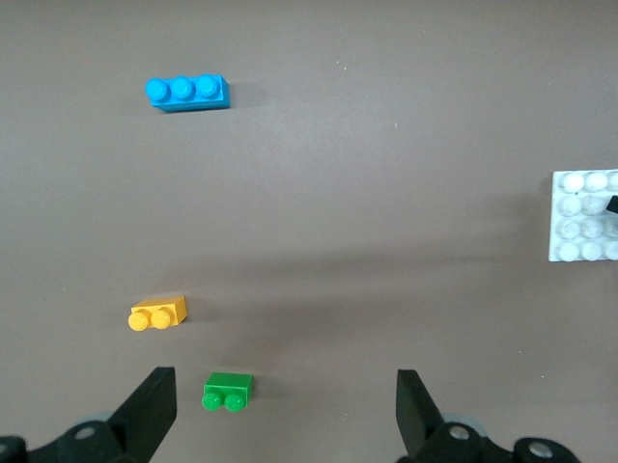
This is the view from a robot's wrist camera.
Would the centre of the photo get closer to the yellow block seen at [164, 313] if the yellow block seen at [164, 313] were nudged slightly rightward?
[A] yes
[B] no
A

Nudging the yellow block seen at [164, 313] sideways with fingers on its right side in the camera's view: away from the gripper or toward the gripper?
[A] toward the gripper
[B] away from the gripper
B

